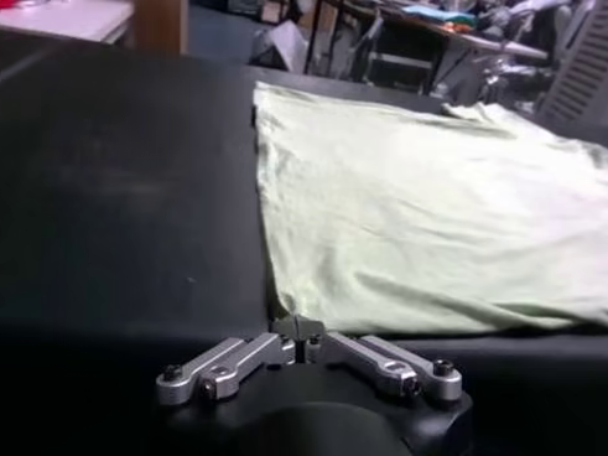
**How far away does pixel (x=239, y=184) sit from the point where this was shot? Give it in centimetres. Leave out the unit.**
35.6

**How much distance separates the camera from pixel (x=326, y=114)? Give it in centimetres. Leave out the unit.**
54.7

**Work out how far pixel (x=268, y=104) is from the camera's viewpoint. Give it in centimetres. Leave out the unit.**
52.9

**Tell me if pixel (x=342, y=241) is nearer to the camera than 60 cm.**
Yes.

**How far away from the viewer does pixel (x=292, y=202) sit? Give it in centimetres. Leave out the unit.**
34.1

**Tell me the distance between the camera and pixel (x=604, y=319). Give it in centimetres. Leave out the unit.**
29.0

**What's the range from the camera to pixel (x=62, y=172)? Give it in centimetres. Leave out the unit.**
31.2

